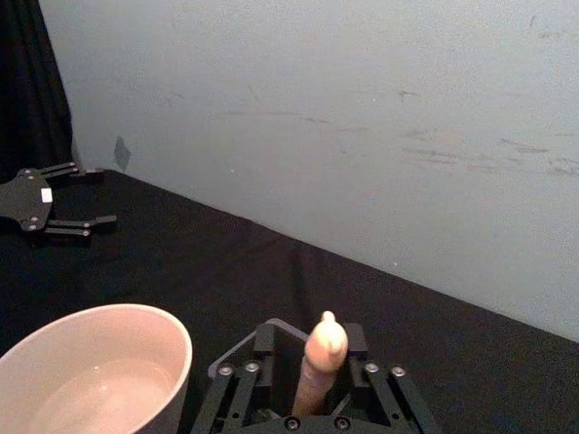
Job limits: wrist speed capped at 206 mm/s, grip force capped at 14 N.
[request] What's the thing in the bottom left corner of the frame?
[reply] A pale, round bowl
[request] is the camera less than 24 centimetres away from the spot at x=262, y=318
Reply YES or NO.
[reply] NO
[request] Depth reading at the spot at x=314, y=0? Roughly is fine. Say it as you would aloud.
[reply] forty-three centimetres
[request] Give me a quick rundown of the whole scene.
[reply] A table covered in black cloth sits against a scuffed grey wall, with a pale round bowl at lower left. A black gripper at the bottom is around an upright tan object with a knobbed tip. Another black two-fingered gripper is visible at the left, near a dark curtain.
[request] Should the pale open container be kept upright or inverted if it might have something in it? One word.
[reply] Upright
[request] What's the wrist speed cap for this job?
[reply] 206 mm/s
[request] what is distance of the point located at x=319, y=364 to the camera
Roughly is fine. Say it as you would aloud.
[reply] fifteen centimetres
